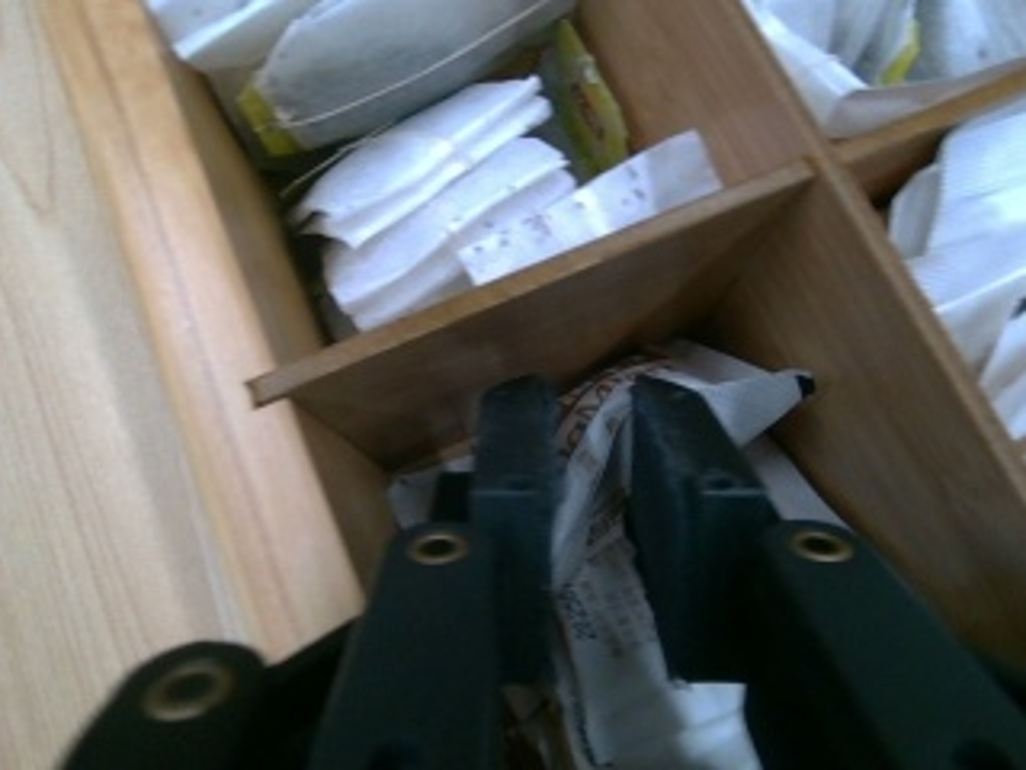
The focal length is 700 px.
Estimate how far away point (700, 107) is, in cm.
10.1
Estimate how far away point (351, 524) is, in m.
0.072
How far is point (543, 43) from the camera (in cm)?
12.3
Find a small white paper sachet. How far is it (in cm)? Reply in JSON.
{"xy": [665, 178], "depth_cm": 10.3}
